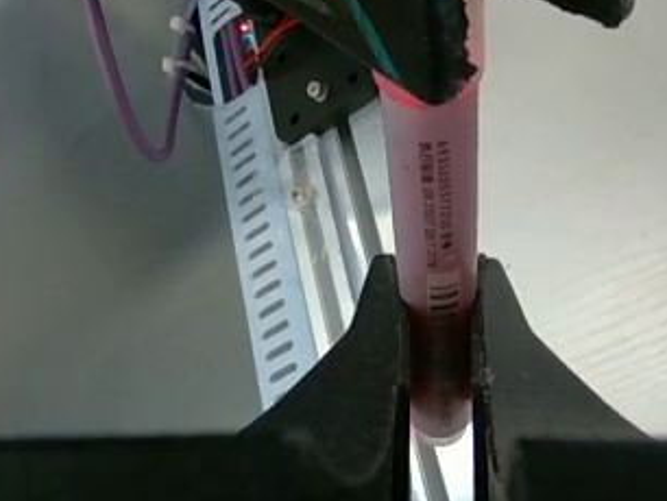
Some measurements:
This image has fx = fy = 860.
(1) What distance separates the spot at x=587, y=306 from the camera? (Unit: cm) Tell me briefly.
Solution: The camera is 32.5 cm from the spot at x=587, y=306.
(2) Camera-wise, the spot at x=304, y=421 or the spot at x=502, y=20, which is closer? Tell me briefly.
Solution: the spot at x=304, y=421
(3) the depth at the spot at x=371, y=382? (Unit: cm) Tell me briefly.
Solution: It's 9.5 cm away.
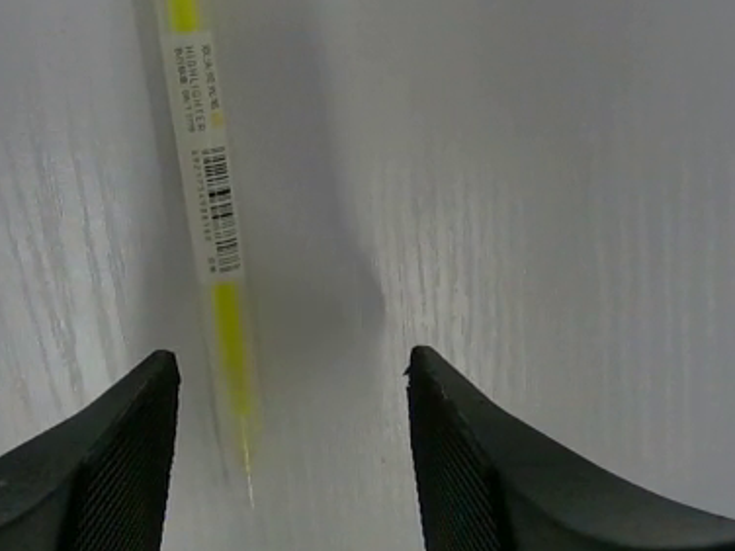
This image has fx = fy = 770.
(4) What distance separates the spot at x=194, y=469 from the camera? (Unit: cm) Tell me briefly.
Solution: The camera is 16.9 cm from the spot at x=194, y=469.
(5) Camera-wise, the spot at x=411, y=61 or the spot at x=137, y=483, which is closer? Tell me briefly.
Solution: the spot at x=137, y=483
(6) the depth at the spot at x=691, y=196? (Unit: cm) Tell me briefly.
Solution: It's 17.0 cm away.
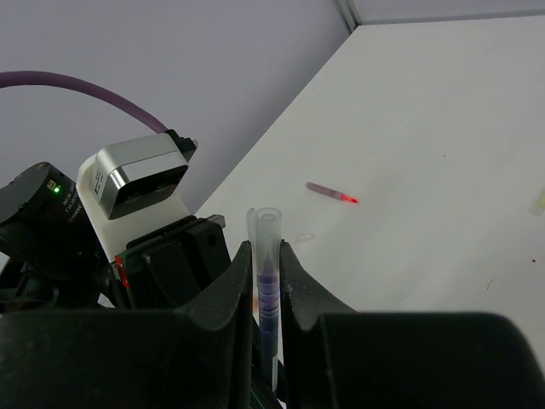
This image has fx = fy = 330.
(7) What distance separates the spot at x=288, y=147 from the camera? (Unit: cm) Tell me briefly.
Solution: The camera is 65.5 cm from the spot at x=288, y=147.
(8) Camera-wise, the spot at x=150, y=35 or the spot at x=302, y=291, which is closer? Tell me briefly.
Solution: the spot at x=302, y=291
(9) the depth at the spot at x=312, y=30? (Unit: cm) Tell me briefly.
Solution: It's 76.3 cm away.
